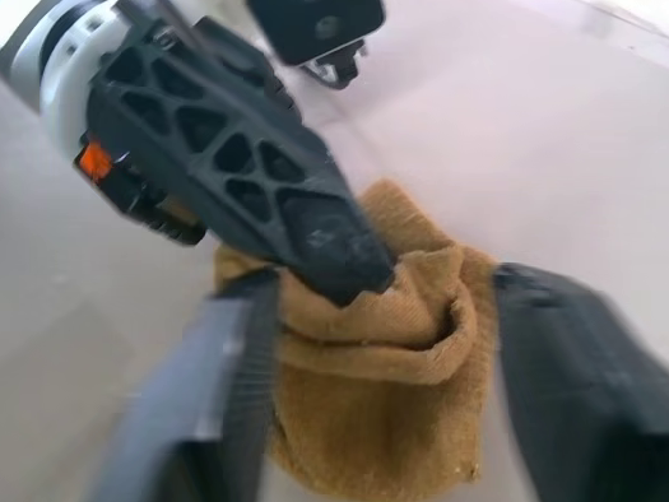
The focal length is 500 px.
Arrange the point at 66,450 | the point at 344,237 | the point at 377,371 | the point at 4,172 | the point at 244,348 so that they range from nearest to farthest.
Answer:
the point at 244,348 < the point at 344,237 < the point at 377,371 < the point at 66,450 < the point at 4,172

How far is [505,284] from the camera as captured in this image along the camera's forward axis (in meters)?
0.095

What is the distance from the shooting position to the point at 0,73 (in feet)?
0.567

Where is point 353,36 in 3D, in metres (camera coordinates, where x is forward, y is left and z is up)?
(0.178, -0.007, 0.078)

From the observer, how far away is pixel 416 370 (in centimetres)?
13.1

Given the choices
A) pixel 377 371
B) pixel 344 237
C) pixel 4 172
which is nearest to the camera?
pixel 344 237

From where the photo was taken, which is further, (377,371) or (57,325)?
(57,325)

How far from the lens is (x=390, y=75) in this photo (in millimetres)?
262

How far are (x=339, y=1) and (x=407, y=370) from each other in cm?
12.0

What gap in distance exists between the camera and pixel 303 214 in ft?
0.335

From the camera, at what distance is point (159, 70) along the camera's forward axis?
0.378 ft

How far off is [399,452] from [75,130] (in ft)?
0.437

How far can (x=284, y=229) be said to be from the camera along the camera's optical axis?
10.2cm

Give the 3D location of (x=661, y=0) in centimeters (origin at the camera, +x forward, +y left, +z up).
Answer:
(29.8, -20.2, 15.4)

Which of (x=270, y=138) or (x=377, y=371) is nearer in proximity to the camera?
(x=270, y=138)

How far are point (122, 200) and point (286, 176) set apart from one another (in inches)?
2.59

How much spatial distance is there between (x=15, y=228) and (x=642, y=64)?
0.322 metres

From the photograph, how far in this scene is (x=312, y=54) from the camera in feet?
0.590

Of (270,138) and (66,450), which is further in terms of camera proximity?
(66,450)

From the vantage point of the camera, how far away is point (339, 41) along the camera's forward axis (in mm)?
178

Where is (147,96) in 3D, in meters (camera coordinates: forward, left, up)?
(0.113, 0.043, 0.035)

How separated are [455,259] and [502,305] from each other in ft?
0.195

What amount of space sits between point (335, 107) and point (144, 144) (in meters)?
0.150
